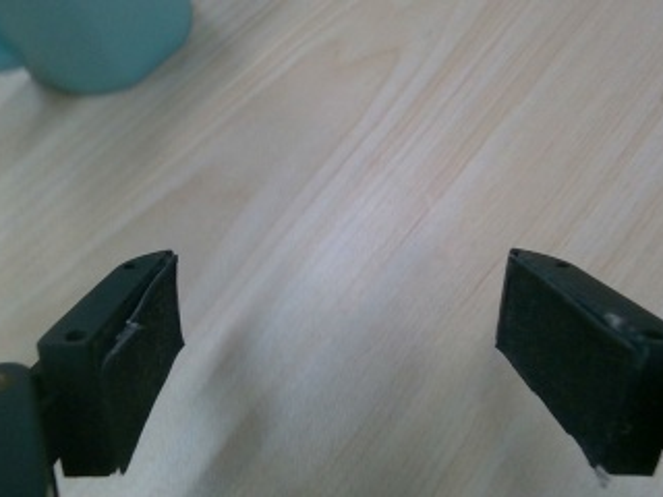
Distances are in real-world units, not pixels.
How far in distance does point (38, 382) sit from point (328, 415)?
0.259ft

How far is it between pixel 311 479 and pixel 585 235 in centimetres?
10.8

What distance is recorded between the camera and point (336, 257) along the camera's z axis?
0.461 feet

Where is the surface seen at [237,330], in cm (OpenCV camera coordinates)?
(-2.8, 2.4, 13.2)

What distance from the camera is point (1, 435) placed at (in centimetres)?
5.0

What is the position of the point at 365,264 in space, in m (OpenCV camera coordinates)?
(0.010, 0.005, 0.140)

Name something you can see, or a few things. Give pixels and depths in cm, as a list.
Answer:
- mug (65, 40): 13.9 cm

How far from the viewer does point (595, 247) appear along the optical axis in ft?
0.462

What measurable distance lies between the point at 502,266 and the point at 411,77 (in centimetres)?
7.7

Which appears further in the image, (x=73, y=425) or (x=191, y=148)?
(x=191, y=148)

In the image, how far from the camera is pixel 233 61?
0.564 feet

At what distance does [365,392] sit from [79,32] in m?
0.143

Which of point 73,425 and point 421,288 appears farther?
point 421,288

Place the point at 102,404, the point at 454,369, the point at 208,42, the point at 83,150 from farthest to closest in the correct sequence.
the point at 208,42 > the point at 83,150 > the point at 454,369 > the point at 102,404

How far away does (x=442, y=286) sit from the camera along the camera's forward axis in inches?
5.41

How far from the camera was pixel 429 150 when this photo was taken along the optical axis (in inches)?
6.13

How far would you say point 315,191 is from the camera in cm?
14.9

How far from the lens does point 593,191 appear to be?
14.8 centimetres
